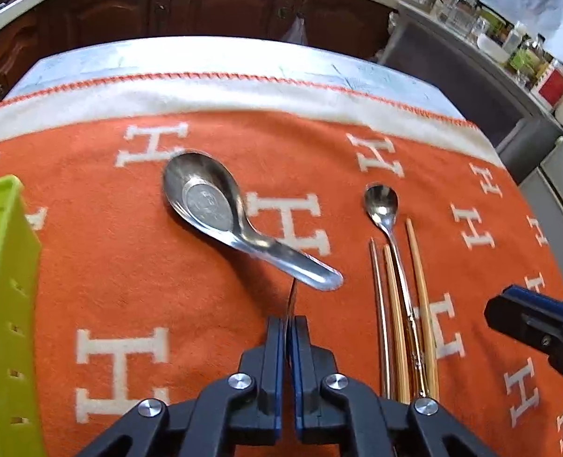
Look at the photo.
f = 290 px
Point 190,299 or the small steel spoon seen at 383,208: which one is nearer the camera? Point 190,299.
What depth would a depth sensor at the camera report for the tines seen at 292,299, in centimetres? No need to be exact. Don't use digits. Fourteen centimetres.
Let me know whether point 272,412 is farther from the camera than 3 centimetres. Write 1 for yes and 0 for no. 1
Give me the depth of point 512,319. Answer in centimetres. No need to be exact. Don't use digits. Ten centimetres.
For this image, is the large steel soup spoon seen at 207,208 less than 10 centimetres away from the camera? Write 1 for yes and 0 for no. 0
